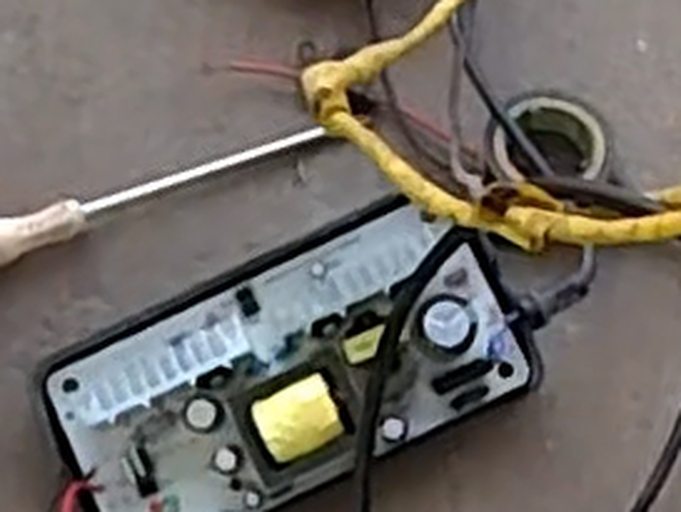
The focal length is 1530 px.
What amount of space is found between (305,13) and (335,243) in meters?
0.098

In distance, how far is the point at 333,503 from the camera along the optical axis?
0.556m

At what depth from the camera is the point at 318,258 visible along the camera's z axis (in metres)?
0.561

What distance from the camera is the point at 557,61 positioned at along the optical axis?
592 mm

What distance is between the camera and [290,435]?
1.727 ft

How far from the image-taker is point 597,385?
56.9 centimetres

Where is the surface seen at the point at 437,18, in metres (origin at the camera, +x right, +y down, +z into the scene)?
(0.035, -0.086, 0.548)

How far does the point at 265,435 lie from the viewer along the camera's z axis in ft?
1.729

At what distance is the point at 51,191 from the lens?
584mm

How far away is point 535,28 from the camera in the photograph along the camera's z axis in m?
0.594

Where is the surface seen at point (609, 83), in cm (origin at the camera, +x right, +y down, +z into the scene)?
(10.5, -6.7, 59.0)

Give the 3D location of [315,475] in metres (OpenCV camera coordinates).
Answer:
(-0.009, 0.077, 0.544)

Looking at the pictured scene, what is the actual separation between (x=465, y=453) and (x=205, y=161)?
5.77 inches

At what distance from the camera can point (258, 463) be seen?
21.26 inches

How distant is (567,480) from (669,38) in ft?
0.573

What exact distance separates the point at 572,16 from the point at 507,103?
5.0 centimetres
